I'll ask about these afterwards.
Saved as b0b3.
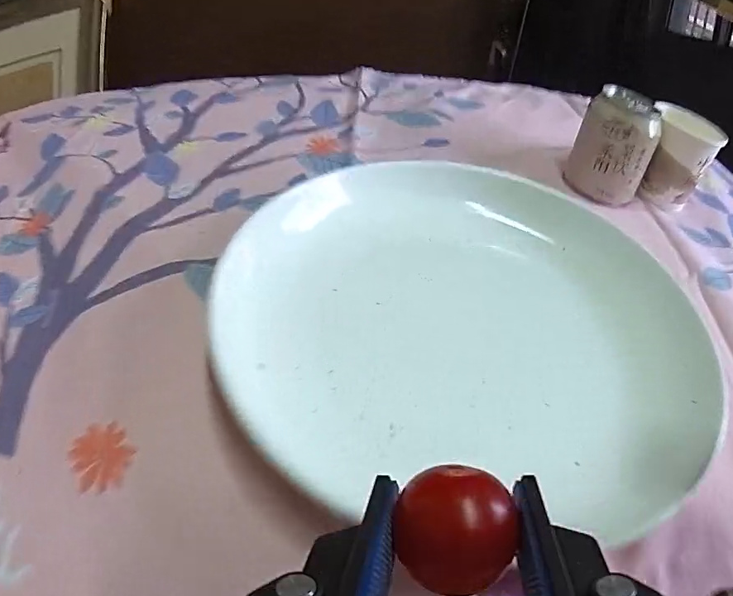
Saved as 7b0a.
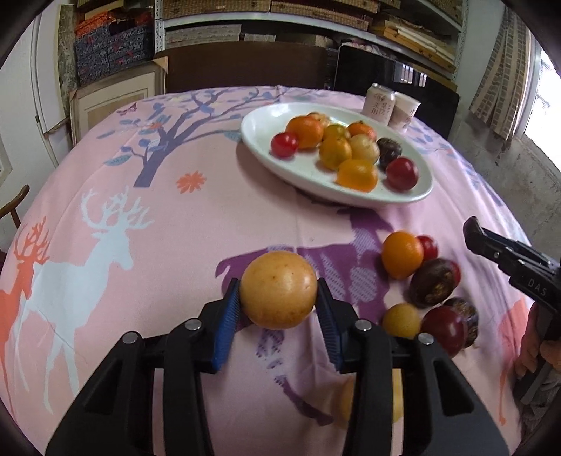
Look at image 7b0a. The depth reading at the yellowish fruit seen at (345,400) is 84 millimeters.
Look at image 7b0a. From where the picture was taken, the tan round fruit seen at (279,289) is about 102 millimeters away.
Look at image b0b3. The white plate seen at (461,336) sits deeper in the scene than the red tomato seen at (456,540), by 159 millimeters.
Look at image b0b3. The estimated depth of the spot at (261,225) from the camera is 258 millimeters.
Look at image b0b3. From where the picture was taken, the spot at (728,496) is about 194 millimeters away.
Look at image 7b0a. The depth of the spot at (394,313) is 119 millimeters.
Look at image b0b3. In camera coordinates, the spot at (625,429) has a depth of 214 millimeters.
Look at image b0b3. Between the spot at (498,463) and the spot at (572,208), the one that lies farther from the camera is the spot at (572,208).
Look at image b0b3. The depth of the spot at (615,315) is 271 millimeters.
